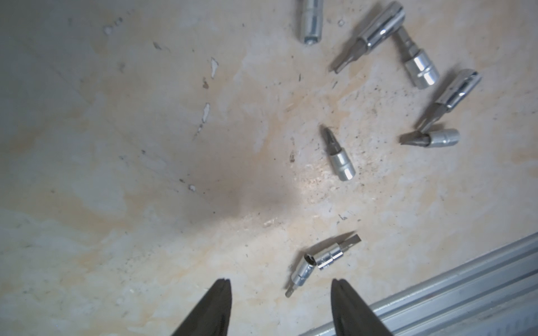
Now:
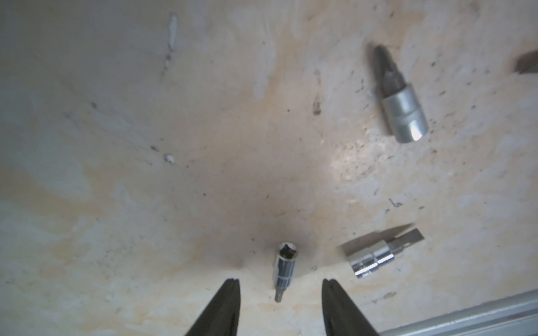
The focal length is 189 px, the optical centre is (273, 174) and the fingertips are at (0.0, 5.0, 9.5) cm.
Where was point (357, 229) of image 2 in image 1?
[319, 235]
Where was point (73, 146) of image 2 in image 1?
[121, 178]
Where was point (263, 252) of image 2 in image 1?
[253, 255]
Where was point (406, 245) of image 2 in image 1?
[350, 246]
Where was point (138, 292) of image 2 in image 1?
[148, 294]
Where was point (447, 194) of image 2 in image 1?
[373, 211]
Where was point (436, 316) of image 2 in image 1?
[378, 300]
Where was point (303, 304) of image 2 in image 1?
[282, 296]
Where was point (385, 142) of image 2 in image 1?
[333, 179]
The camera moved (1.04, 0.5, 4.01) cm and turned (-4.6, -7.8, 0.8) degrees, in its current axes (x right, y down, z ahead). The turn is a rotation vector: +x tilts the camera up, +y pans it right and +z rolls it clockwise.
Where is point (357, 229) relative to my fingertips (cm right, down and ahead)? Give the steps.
Same point in image 1: (319, 235)
Lens distortion: small
Without the rotation = (319, 235) rotated by (4.6, 7.8, -0.8) degrees = (347, 220)
Disparity in x = 347 - 357 = -10 px
Pixels from centre = 347 - 273 = 74 px
Depth = (focal length * move right - pixels from centre * move ahead) / disparity = (189 * 1.04 - 74 * 4.01) / (-10) = (196.56 - 296.74) / (-10) = -100.18 / (-10) = 10.0 cm
Right of the camera ~ 4.4 cm
Down from the camera ~ 2.7 cm
From the fingertips = (right, down, depth) - fingertips = (4.4, 2.7, 10.0) - (0.0, 5.0, 9.5) = (4.4, -2.3, 0.5) cm
If I closed now, would that point be between the fingertips? no
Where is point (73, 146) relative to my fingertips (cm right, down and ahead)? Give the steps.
Same point in image 1: (121, 178)
Lens distortion: small
Without the rotation = (121, 178) rotated by (4.6, 7.8, -0.8) degrees = (159, 165)
Disparity in x = 159 - 73 = 86 px
Pixels from centre = 159 - 273 = -114 px
Depth = (focal length * move right - pixels from centre * move ahead) / disparity = (189 * 1.04 - (-114) * 4.01) / 86 = (196.56 - (-457.14)) / 86 = 653.7 / 86 = 7.6 cm
Right of the camera = (x - centre x) * depth / focal length = (73 - 273) * 7.6 / 189 = -8.0 cm
Down from the camera = (y - centre y) * depth / focal length = (146 - 174) * 7.6 / 189 = -1.1 cm
From the fingertips = (right, down, depth) - fingertips = (-8.0, -1.1, 7.6) - (0.0, 5.0, 9.5) = (-8.0, -6.1, -1.9) cm
If I closed now, would that point be between the fingertips? no
